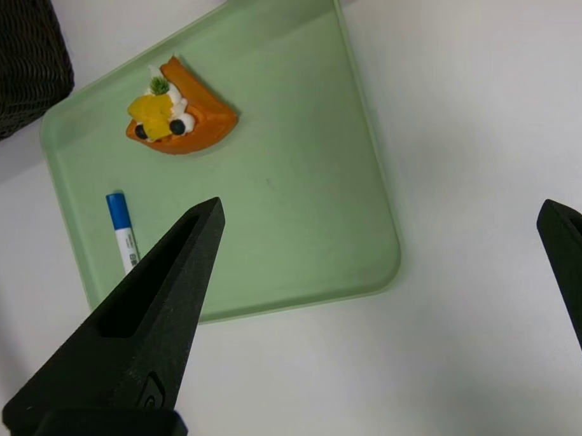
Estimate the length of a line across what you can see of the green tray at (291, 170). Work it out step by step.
Actual size ≈ 27.5 cm
Opposite edges: (179, 32), (252, 313)
Size in the image = √((252 - 179)² + (313 - 32)²) = 290 px
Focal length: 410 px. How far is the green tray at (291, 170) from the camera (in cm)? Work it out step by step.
Depth = focal length × actual size / size in the image = 410 × 27.5 / 290 = 38.9 cm
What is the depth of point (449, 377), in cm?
32.9
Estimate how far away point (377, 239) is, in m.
0.336
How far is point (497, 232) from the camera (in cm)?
30.0
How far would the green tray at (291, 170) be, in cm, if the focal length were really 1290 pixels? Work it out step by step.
Depth = focal length × actual size / size in the image = 1290 × 27.5 / 290 = 122.3 cm
